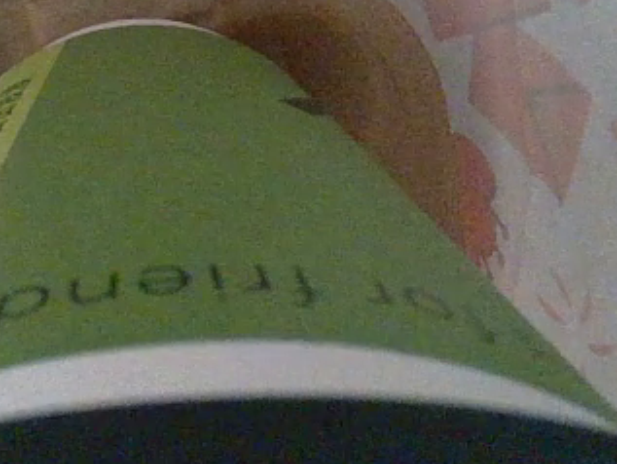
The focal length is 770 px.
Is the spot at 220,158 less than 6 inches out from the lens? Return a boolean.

true

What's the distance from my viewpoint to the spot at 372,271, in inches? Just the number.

2.6

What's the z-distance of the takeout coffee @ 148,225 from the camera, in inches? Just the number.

2.5

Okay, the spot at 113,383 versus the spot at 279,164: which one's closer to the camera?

spot at 113,383

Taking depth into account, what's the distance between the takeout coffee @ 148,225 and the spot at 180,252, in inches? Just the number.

0.2

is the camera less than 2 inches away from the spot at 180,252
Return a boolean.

false

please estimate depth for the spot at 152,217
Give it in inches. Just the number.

2.6

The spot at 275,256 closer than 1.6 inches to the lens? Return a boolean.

false

